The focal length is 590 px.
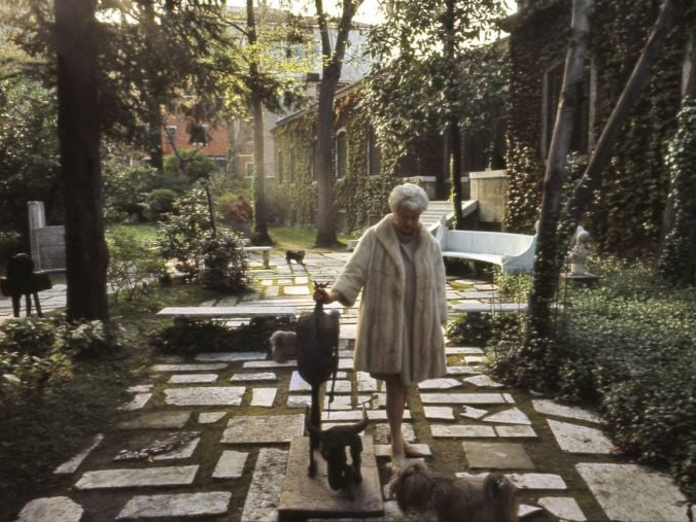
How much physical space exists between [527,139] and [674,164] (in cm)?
645

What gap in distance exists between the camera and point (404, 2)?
8.87 meters

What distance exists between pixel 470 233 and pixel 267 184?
2089cm

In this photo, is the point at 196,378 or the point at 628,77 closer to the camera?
the point at 196,378

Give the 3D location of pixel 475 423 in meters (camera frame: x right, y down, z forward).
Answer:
(1.05, 1.35, 4.89)

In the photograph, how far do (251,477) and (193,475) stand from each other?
1.31 ft

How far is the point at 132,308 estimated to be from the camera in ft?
30.6

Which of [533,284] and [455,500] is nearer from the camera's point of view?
[455,500]

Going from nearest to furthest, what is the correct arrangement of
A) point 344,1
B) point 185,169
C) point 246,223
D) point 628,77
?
1. point 628,77
2. point 344,1
3. point 246,223
4. point 185,169

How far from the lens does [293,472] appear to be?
375cm

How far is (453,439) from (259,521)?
1.77 m

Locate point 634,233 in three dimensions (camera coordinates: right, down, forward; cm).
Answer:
(543, -53, 1111)

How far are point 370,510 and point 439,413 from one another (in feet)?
6.20

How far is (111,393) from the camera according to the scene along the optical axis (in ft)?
18.7

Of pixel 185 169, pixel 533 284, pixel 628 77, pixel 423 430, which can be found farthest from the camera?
pixel 185 169

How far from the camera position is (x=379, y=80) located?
15.7 metres

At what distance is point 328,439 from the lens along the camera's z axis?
3.34m

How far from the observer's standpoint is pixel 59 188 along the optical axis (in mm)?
14838

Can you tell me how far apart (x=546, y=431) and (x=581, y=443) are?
308mm

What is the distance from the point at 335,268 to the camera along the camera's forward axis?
1429 centimetres

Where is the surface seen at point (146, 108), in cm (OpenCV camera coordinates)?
(-258, -196, 768)

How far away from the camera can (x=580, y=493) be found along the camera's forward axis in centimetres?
371

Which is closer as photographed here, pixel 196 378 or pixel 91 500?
pixel 91 500
